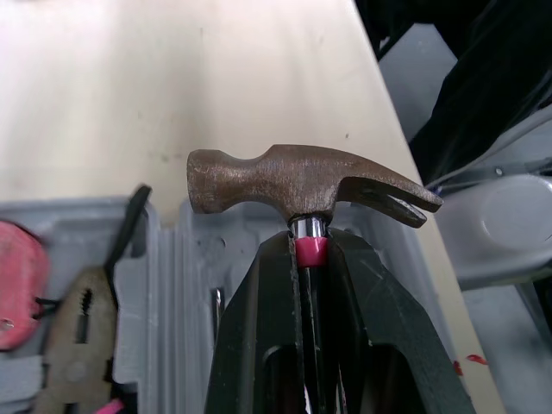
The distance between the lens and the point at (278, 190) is 9.6 cm.
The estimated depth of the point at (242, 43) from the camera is 24.7 cm.
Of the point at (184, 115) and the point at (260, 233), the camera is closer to the point at (260, 233).
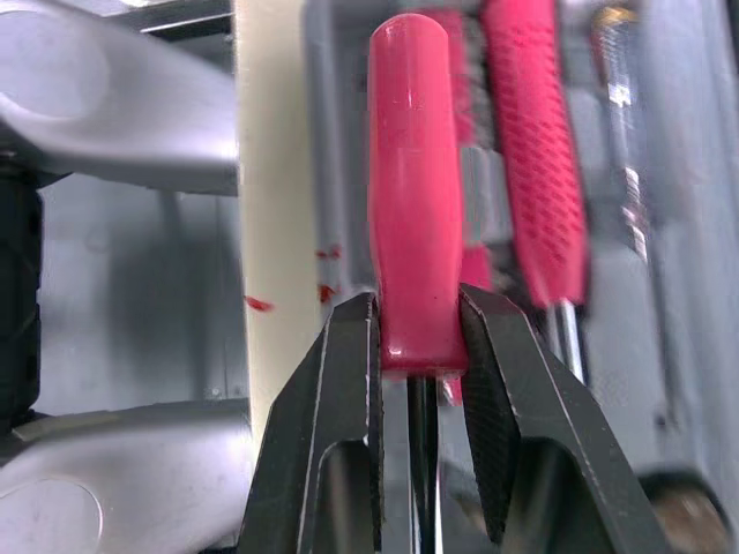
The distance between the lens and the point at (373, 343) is 7.5 cm.
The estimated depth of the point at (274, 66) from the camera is 15.9 cm.
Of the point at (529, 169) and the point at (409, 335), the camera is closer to the point at (409, 335).
